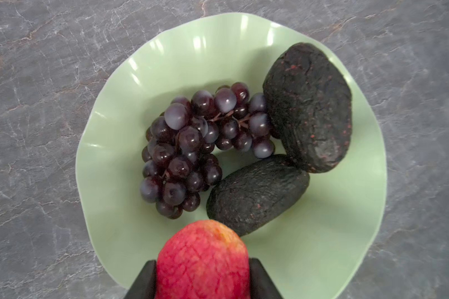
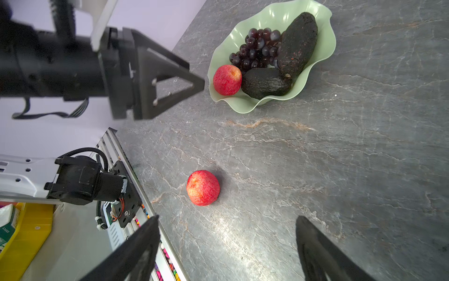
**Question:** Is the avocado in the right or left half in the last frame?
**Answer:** right

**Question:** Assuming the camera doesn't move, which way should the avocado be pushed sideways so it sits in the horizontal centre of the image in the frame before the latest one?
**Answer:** left

